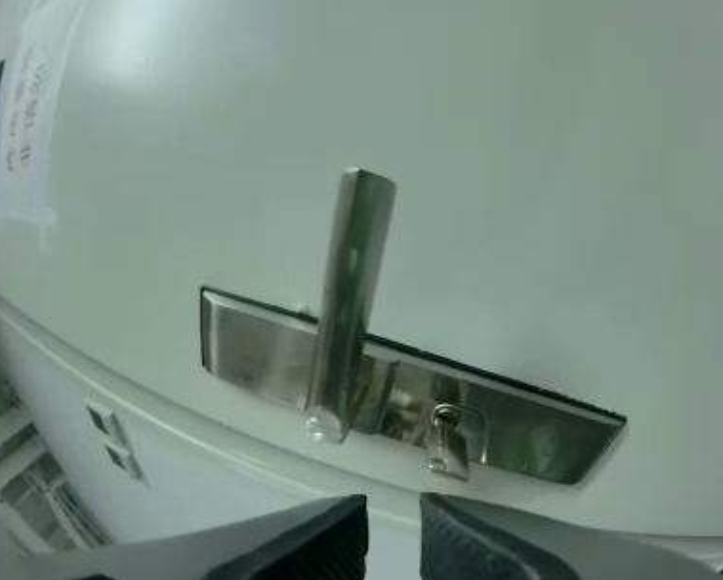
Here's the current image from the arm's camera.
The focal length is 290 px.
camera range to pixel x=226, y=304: 9 inches
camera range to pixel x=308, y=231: 8 inches
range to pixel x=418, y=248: 8 inches
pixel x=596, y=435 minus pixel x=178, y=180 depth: -2 inches
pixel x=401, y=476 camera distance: 9 inches
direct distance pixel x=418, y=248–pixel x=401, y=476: 8 inches
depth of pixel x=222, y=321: 9 inches
